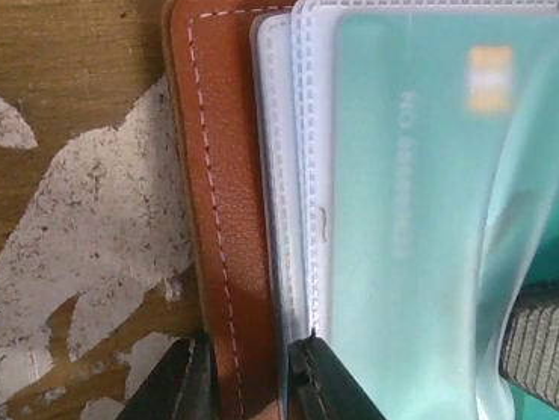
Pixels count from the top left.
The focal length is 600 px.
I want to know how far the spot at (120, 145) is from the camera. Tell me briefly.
84 millimeters, roughly.

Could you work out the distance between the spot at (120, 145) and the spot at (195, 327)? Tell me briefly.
About 33 millimeters.

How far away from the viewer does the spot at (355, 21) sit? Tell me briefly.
It's roughly 87 millimeters from the lens.

